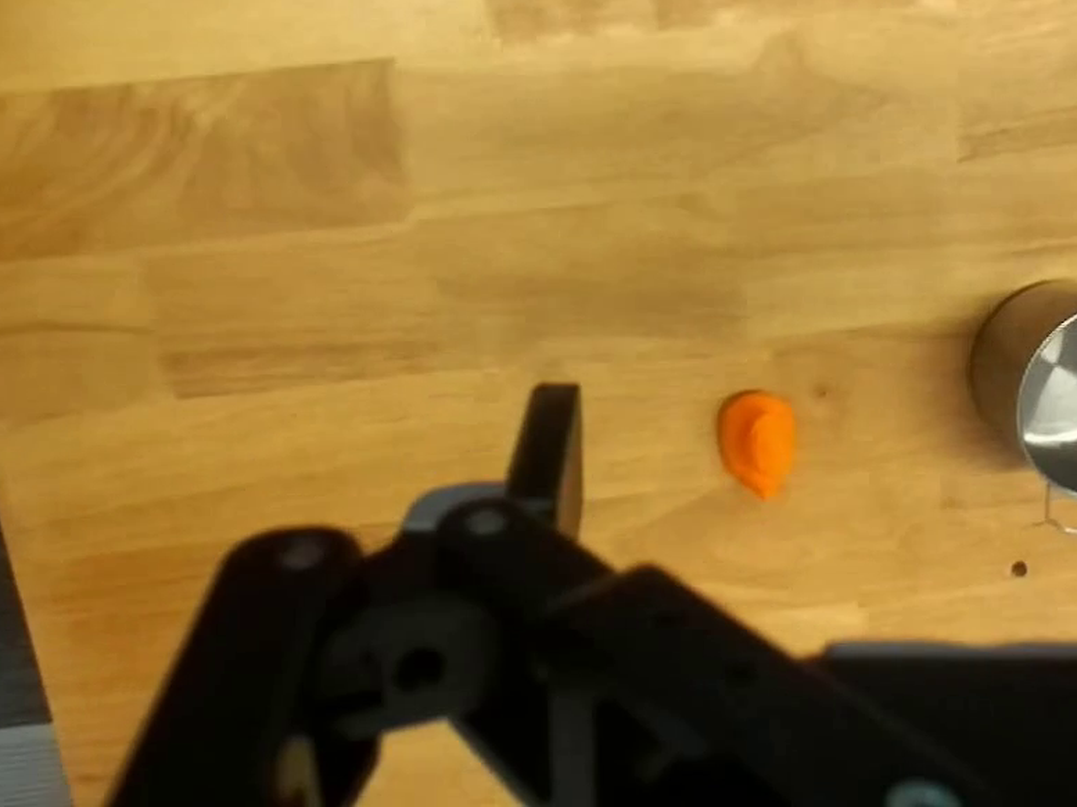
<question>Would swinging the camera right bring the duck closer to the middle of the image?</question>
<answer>Yes</answer>
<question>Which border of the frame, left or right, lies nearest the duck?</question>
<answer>Right</answer>
